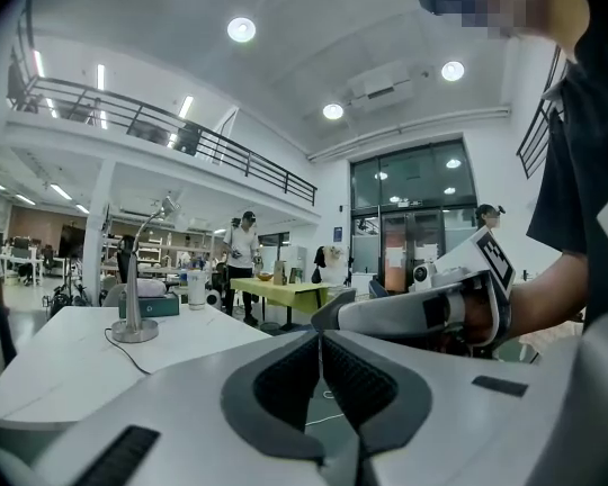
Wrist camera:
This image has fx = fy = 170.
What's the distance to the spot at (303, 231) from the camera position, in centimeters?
580.9 cm

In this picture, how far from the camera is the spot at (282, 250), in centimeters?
569.5 cm

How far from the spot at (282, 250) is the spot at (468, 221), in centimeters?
540.7 cm

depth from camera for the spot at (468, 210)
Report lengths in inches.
117.5 in

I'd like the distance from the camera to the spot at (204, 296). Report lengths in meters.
0.736 m

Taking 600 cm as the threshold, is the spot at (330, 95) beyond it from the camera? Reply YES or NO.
NO

